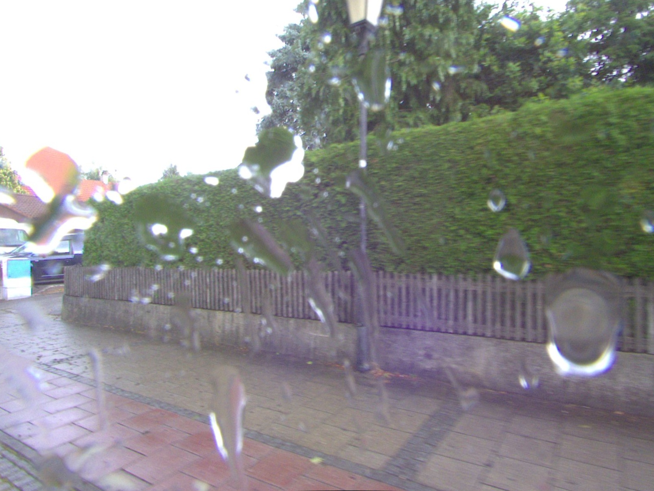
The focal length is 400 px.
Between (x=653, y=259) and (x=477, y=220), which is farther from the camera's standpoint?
(x=477, y=220)

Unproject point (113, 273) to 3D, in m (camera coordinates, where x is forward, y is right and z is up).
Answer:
(7.70, -3.99, -0.50)

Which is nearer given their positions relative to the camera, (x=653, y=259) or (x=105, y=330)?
(x=653, y=259)

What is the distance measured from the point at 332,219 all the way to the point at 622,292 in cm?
291

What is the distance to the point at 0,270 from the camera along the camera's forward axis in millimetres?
12773

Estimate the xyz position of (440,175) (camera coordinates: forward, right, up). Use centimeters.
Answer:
(394, 112, 67)

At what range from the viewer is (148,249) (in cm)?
710

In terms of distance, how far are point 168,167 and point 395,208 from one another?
219ft

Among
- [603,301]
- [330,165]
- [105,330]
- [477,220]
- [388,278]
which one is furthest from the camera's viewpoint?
[105,330]

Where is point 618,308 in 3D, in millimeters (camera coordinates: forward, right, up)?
(3143, 2370, -494)

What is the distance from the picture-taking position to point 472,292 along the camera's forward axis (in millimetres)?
3807

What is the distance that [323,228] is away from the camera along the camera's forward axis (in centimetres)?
482

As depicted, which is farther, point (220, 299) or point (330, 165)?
point (220, 299)

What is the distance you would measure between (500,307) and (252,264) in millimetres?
3323

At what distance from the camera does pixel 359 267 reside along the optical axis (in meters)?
4.57

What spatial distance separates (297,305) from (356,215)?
1368 millimetres

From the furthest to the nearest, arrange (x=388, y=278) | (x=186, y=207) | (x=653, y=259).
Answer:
1. (x=186, y=207)
2. (x=388, y=278)
3. (x=653, y=259)

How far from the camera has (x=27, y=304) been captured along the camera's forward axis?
11.3 m

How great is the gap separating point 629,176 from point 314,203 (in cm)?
317

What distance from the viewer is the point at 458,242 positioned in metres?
3.90

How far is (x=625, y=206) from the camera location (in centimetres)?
307

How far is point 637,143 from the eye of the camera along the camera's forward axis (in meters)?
3.05

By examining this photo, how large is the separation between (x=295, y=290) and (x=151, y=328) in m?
3.18
